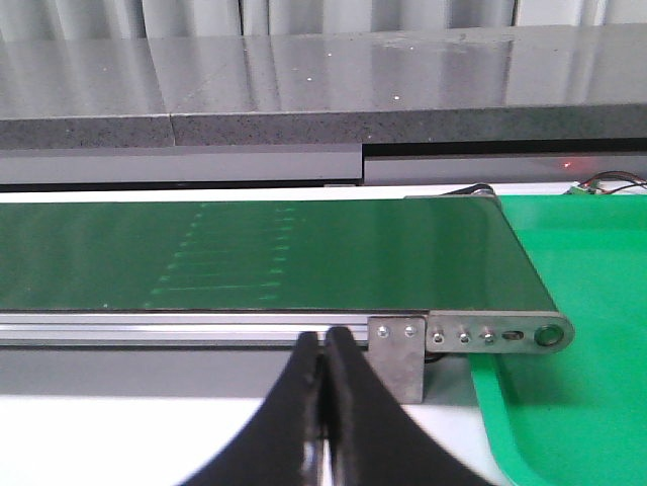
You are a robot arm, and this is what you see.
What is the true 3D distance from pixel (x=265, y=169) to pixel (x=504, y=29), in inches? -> The vector from pixel (x=265, y=169) to pixel (x=504, y=29) has a length of 26.8 inches.
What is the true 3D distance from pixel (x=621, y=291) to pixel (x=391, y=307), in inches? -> The vector from pixel (x=621, y=291) to pixel (x=391, y=307) has a length of 9.0 inches.
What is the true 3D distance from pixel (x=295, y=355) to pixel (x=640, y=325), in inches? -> The vector from pixel (x=295, y=355) to pixel (x=640, y=325) has a length of 14.3 inches.
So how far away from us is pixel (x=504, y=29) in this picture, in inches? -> From the lens, pixel (x=504, y=29) is about 39.9 inches away.
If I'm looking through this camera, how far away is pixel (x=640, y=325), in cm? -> The distance from the camera to pixel (x=640, y=325) is 36.8 centimetres.
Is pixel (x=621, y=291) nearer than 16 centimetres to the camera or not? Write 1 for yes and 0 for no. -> 0
